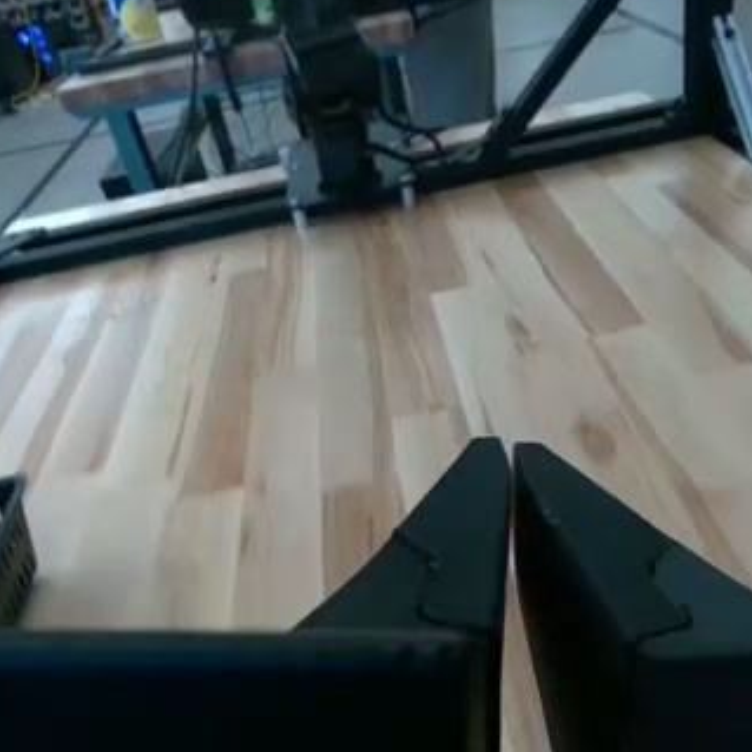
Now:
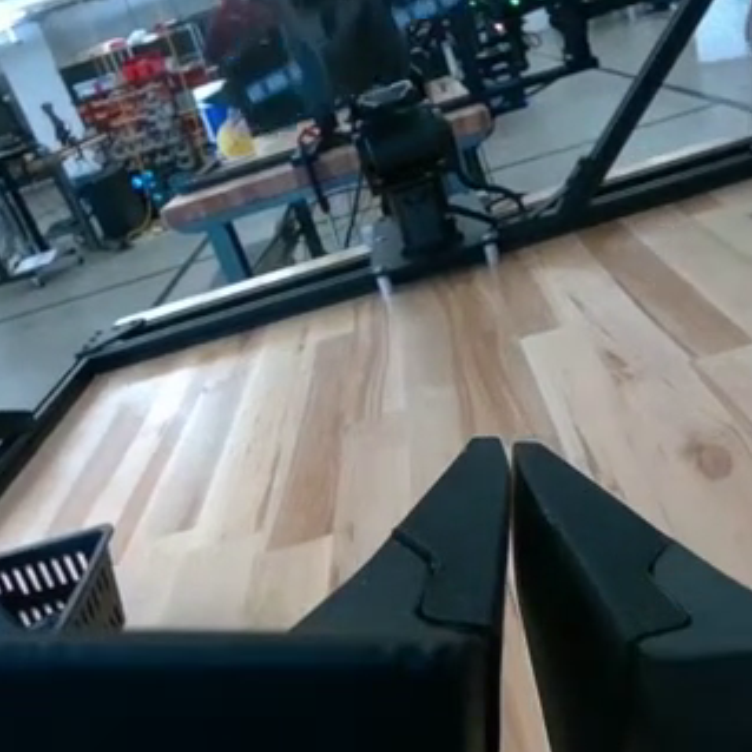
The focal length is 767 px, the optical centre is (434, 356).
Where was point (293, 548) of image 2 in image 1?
[204, 497]
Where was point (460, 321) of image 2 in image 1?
[374, 268]
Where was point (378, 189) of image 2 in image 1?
[298, 120]
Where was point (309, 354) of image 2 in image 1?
[222, 288]
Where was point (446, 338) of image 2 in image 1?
[359, 285]
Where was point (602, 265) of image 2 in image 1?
[515, 223]
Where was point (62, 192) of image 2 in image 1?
out of view
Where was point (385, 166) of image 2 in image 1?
[308, 95]
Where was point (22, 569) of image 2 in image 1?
out of view
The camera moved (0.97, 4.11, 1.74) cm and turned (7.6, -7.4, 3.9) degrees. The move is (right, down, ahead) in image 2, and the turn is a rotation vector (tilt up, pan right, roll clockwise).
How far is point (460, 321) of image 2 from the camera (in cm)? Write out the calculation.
Match in image 1: (374, 268)
Lens distortion: small
With the camera's turn undone = (374, 268) rotated by (-7.6, 7.4, -3.9) degrees = (471, 371)
Disparity in y = 371 - 321 = 50 px
Pixels from centre = 371 - 356 = 15 px
Depth = (focal length * move down - pixels from centre * move ahead) / disparity = (767 * 4.11 - 15 * 1.74) / 50 = (3152.37 - 26.1) / 50 = 3126.27 / 50 = 62.5 cm
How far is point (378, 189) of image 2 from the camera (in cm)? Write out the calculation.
Match in image 1: (298, 120)
Lens distortion: small
With the camera's turn undone = (298, 120) rotated by (-7.6, 7.4, -3.9) degrees = (389, 236)
Disparity in y = 236 - 189 = 47 px
Pixels from centre = 236 - 356 = -120 px
Depth = (focal length * move down - pixels from centre * move ahead) / disparity = (767 * 4.11 - (-120) * 1.74) / 47 = (3152.37 - (-208.8)) / 47 = 3361.17 / 47 = 71.5 cm
